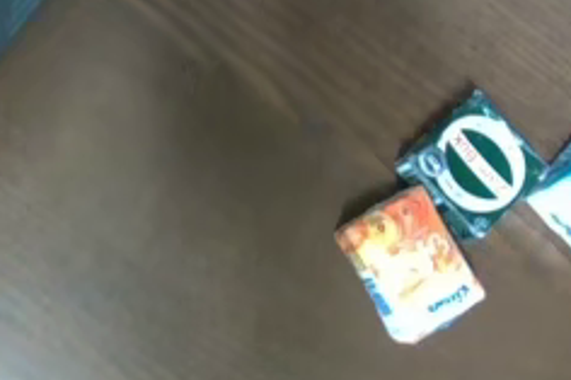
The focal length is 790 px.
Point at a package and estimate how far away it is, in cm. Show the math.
Pixel: (400, 245)
Edges: (376, 206), (444, 325)
Apparent span = √((444 − 376)² + (325 − 206)²) = 137 px
True span ≈ 7.6 cm
Depth = focal length × true span / apparent span = 790 × 7.6 / 137 = 43.8 cm
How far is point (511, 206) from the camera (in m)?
0.475
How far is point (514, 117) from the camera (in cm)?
48.3
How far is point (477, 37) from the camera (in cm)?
48.6
